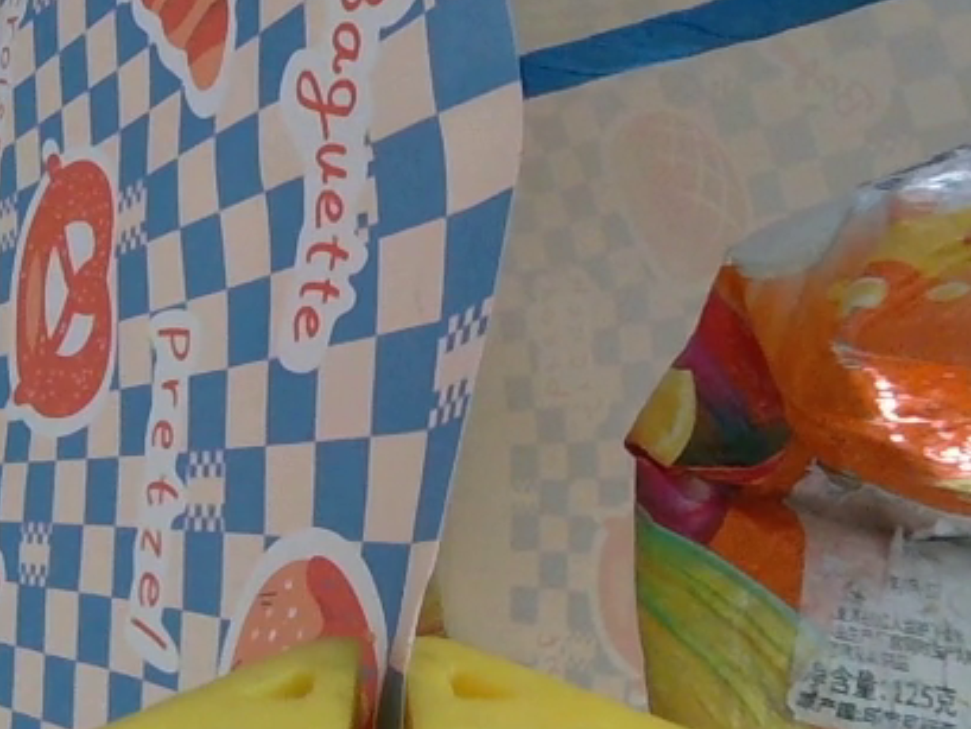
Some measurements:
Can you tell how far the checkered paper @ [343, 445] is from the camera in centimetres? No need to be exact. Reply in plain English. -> Maybe 11 cm.
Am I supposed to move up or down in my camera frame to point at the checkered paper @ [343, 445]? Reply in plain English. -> That's a move up.
